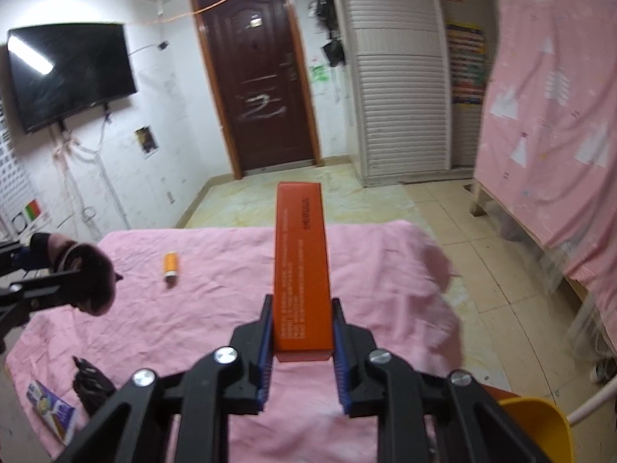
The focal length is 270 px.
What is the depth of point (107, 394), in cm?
17.3
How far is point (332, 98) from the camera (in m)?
2.21
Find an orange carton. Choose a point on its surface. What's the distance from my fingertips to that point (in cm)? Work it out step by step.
Where the fingertips would meet: pixel (303, 316), depth ≈ 12.9 cm
Orange carton: pixel (302, 313), depth ≈ 10.2 cm
Ahead = object depth − fingertip depth = 10.2 − 12.9 = -2.7 cm
Right of the fingertips ≈ -0.1 cm
Down from the fingertips ≈ -0.9 cm
Total distance = √(ahead² + right² + down²) = √((-2.7)² + (-0.1)² + (-0.9)²) = 2.8 cm
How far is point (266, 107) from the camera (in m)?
2.31
